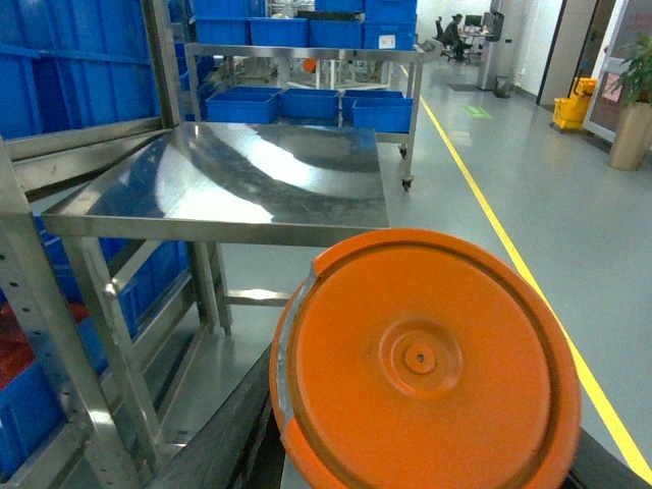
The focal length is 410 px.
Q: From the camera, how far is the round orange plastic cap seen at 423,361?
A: 6.6 cm
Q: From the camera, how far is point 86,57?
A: 84.8 cm
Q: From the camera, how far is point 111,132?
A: 90.8 cm
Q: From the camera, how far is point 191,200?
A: 70.8 cm
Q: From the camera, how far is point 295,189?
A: 76.1 cm
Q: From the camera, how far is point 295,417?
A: 6.3 cm
